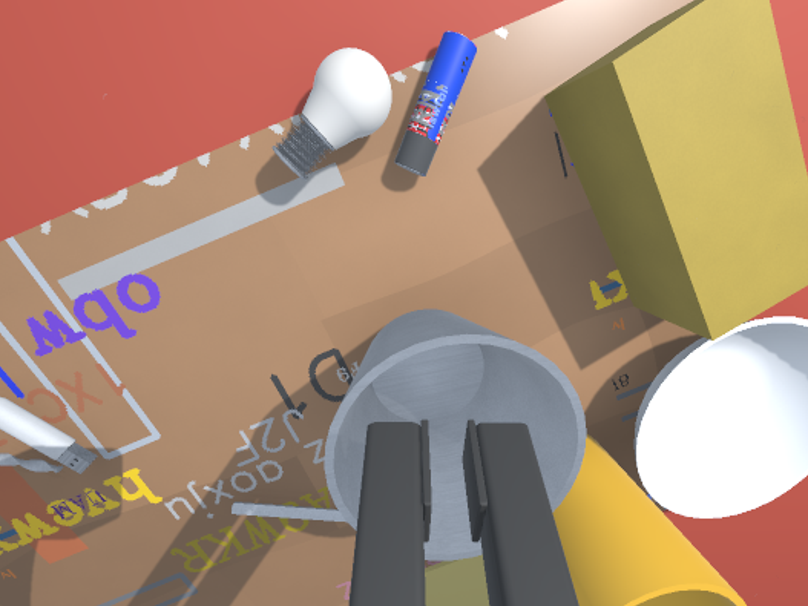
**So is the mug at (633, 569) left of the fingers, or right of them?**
Right.

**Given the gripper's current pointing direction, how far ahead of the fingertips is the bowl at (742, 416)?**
0.093 m.

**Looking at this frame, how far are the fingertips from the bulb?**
0.118 m.

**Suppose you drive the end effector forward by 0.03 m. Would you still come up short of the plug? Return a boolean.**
True

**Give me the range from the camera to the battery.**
0.159 m.

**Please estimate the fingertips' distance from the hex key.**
0.157 m.

